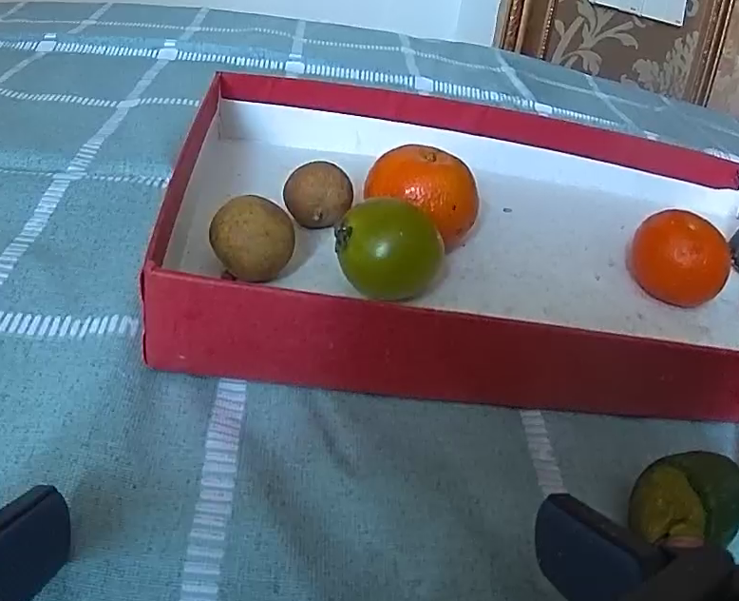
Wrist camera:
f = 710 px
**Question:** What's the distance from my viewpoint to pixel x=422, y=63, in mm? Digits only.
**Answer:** 547

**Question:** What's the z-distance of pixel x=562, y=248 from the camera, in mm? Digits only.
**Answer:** 307

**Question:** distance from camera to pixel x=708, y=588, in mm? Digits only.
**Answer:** 79

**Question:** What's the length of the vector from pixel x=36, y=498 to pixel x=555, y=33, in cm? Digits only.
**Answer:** 89.9

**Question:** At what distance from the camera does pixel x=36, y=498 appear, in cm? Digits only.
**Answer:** 12.2

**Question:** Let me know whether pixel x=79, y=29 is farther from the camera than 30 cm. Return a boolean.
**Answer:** true

